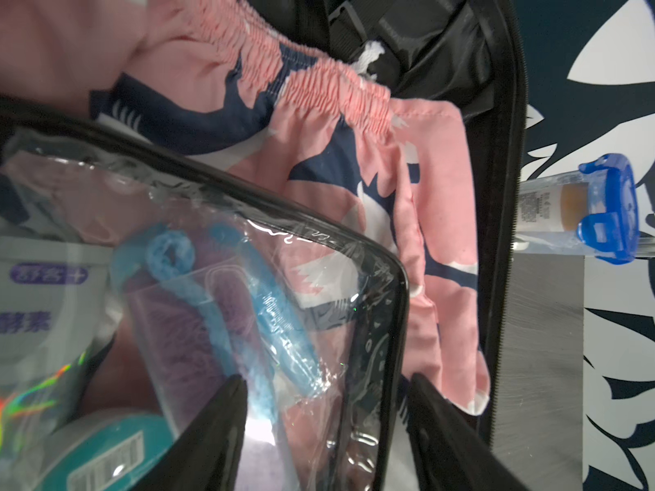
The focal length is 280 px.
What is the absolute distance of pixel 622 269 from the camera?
676mm

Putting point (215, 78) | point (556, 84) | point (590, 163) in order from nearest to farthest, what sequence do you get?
point (215, 78) → point (590, 163) → point (556, 84)

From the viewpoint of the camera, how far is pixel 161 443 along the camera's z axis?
0.095 meters

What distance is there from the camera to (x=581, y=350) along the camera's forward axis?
0.657 metres

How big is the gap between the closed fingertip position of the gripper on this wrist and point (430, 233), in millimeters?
112

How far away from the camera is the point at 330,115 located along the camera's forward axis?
0.147 metres

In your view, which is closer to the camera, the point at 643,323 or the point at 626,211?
the point at 626,211

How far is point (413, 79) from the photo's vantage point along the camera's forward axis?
0.235m

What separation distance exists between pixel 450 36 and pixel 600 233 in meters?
0.199

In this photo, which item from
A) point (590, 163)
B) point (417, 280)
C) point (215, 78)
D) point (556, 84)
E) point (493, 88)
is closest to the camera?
point (215, 78)

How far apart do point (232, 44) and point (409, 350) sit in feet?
0.563

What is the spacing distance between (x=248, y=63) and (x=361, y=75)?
64 millimetres

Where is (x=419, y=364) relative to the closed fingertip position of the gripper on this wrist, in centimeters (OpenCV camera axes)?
(5.3, 1.3, 5.9)

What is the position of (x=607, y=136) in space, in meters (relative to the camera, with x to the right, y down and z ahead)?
(0.379, -0.138, 0.376)

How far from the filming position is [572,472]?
0.581 m

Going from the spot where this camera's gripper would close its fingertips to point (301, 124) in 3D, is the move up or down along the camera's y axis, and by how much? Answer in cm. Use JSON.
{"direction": "up", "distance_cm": 10.8}

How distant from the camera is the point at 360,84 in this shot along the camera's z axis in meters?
0.154

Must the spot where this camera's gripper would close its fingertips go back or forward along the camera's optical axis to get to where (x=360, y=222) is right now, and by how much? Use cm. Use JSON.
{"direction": "forward", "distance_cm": 5.3}

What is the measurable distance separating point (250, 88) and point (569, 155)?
505 mm

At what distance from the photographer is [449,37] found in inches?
8.47

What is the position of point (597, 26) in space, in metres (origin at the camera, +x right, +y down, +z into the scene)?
(0.246, -0.187, 0.249)

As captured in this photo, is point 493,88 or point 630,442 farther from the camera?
point 630,442

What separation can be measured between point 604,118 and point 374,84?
0.380 m

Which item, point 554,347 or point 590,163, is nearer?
point 590,163

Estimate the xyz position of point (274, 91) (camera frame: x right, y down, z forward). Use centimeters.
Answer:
(-2.7, -7.5, 14.1)

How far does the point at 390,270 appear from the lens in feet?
0.479

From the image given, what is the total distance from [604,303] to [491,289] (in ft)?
2.490
